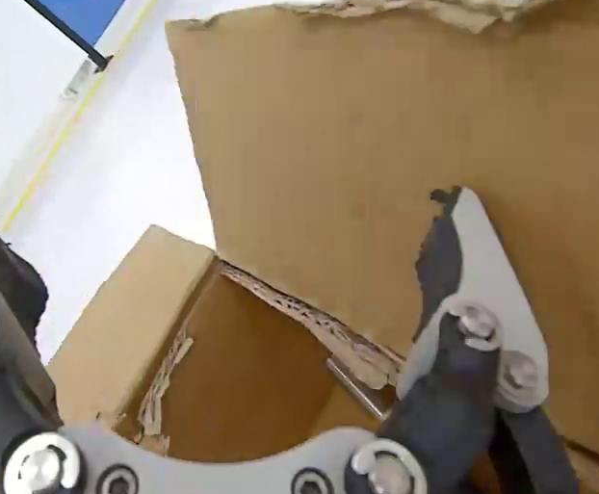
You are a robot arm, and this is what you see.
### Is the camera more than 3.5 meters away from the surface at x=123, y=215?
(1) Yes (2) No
2

